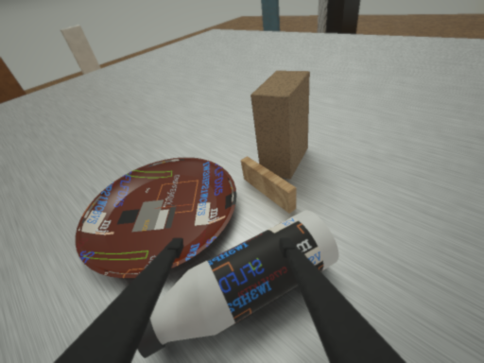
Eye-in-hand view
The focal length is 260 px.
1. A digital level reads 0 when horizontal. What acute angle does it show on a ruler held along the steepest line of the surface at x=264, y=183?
Around 90 deg
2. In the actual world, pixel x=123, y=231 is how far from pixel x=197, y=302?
Around 15.9cm
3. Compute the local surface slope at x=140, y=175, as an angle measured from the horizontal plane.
Around 27 deg
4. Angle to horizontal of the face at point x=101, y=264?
Around 30 deg
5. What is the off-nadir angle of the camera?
Around 50 deg
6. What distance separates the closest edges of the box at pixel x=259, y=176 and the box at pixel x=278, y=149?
Around 1.2cm
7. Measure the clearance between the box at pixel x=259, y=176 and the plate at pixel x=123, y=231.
Around 1.6cm
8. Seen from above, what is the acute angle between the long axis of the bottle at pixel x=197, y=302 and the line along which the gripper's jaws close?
Around 25 deg
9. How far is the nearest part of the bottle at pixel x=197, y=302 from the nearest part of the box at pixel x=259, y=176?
Around 2.9cm
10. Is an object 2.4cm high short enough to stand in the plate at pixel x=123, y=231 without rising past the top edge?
Nope
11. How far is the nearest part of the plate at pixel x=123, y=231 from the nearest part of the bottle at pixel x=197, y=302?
Around 2.4cm
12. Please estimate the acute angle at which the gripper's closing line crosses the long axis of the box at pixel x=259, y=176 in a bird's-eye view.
Around 55 deg
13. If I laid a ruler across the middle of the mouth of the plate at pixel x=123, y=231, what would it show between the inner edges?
Around 17.6cm
